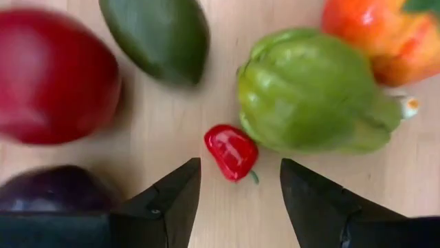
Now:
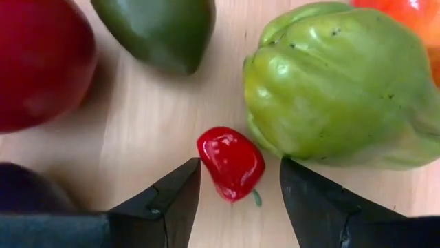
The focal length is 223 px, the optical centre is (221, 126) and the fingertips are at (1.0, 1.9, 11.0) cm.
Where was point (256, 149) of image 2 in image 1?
[250, 140]
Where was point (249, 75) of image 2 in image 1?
[241, 85]
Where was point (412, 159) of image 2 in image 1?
[367, 145]
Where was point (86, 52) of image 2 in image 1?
[113, 77]
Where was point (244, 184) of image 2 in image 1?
[243, 167]
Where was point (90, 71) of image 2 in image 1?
[117, 91]
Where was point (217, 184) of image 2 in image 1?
[222, 169]
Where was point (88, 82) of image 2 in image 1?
[117, 99]
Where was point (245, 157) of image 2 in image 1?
[242, 147]
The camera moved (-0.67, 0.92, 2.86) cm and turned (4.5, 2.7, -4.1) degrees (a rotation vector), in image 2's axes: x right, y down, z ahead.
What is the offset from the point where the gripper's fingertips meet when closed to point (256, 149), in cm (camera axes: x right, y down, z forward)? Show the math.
Match in image 1: (250, 140)
Lens distortion: small
Without the rotation = (250, 140) rotated by (-4.5, -2.7, 4.1) degrees = (238, 159)
Shift in x = 238 - 256 = -18 px
Pixels from centre = 238 - 221 = 17 px
Depth = (focal length × move right - pixels from centre × move ahead) / shift = (223 × (-0.67) - 17 × 2.86) / (-18) = (-149.41 - 48.62) / (-18) = -198.03 / (-18) = 11.0 cm
Right of the camera = (x - centre x) × depth / focal length = (256 - 221) × 11.0 / 223 = 1.7 cm
Down from the camera = (y - centre y) × depth / focal length = (149 - 126) × 11.0 / 223 = 1.1 cm
Offset = (right, down, depth) - fingertips = (1.7, 1.1, 11.0) - (1.0, 1.9, 11.0) = (0.7, -0.8, 0.0) cm
Is that point where the fingertips would close? yes
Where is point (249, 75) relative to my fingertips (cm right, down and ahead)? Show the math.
Match in image 1: (241, 85)
Lens distortion: small
Without the rotation = (241, 85) rotated by (-4.5, -2.7, 4.1) degrees = (233, 104)
Shift in y = 104 - 75 = 29 px
Pixels from centre = 104 - 126 = -22 px
Depth = (focal length × move down - pixels from centre × move ahead) / shift = (223 × 0.92 - (-22) × 2.86) / 29 = (205.16 - (-62.92)) / 29 = 268.08 / 29 = 9.2 cm
Right of the camera = (x - centre x) × depth / focal length = (249 - 221) × 9.2 / 223 = 1.2 cm
Down from the camera = (y - centre y) × depth / focal length = (75 - 126) × 9.2 / 223 = -2.1 cm
Offset = (right, down, depth) - fingertips = (1.2, -2.1, 9.2) - (1.0, 1.9, 11.0) = (0.2, -4.0, -1.8) cm
Is that point where the fingertips would close? no
